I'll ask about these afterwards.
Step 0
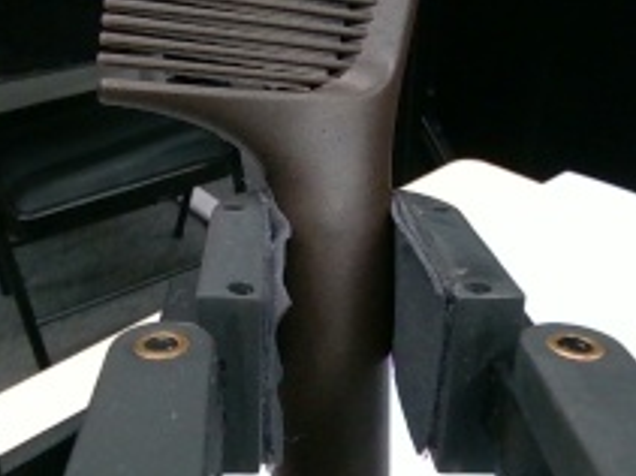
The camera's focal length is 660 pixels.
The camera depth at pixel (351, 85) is 101 mm.
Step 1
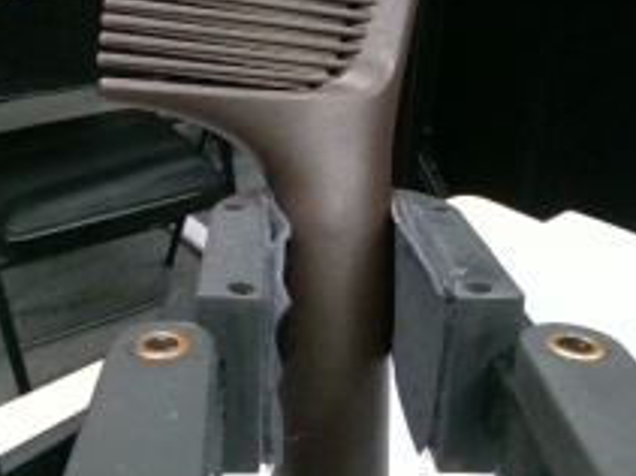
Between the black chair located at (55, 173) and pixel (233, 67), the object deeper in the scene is the black chair located at (55, 173).
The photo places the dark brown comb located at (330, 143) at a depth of 99 mm.
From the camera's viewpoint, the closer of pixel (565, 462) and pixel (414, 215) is pixel (565, 462).
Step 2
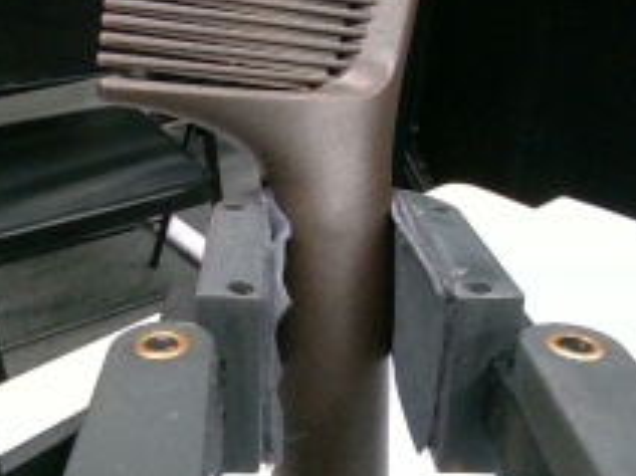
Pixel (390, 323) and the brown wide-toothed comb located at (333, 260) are 15 mm apart.
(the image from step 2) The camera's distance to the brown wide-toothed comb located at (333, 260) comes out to 101 mm.
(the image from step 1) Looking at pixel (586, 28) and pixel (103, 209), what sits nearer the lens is pixel (103, 209).
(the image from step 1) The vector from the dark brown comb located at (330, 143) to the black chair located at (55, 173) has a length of 1075 mm.
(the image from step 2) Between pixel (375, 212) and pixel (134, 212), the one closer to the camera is pixel (375, 212).
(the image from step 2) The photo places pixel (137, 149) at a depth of 1132 mm.
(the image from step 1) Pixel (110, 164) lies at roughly 1113 mm from the camera.
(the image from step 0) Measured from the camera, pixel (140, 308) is 1390 mm away.
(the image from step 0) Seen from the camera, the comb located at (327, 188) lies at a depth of 101 mm.
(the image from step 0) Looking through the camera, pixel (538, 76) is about 1362 mm away.
